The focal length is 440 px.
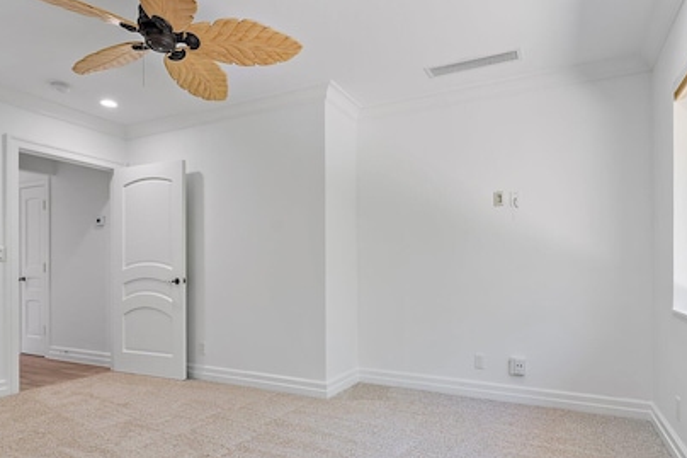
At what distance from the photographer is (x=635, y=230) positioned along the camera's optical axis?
2977mm

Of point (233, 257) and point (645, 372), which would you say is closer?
point (645, 372)

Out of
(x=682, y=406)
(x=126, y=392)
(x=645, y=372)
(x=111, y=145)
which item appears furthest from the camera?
(x=111, y=145)

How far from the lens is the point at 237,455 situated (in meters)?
2.25

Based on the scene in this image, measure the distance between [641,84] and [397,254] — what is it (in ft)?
6.68

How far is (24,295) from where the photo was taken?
5314mm

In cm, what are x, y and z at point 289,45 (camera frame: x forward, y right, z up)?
(220, -25, 85)

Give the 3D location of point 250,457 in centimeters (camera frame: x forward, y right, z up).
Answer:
(223, -50, -123)

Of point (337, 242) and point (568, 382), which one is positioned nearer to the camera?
point (568, 382)

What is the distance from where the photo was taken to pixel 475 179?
3476 millimetres

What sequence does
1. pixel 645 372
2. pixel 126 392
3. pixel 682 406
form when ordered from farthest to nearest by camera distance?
pixel 126 392, pixel 645 372, pixel 682 406

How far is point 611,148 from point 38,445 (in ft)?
13.3

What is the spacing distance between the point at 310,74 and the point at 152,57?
108cm

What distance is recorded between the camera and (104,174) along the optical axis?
196 inches

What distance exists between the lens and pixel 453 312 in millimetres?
3447

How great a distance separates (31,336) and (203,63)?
15.2ft

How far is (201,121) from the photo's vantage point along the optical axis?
4124 mm

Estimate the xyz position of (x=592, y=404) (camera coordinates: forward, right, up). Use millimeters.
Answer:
(2940, 1738, -1232)

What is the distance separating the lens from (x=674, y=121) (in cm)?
249

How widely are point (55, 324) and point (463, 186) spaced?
4793mm

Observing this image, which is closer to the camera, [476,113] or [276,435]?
[276,435]

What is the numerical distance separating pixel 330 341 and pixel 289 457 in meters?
1.25

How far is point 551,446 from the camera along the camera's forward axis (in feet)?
7.74
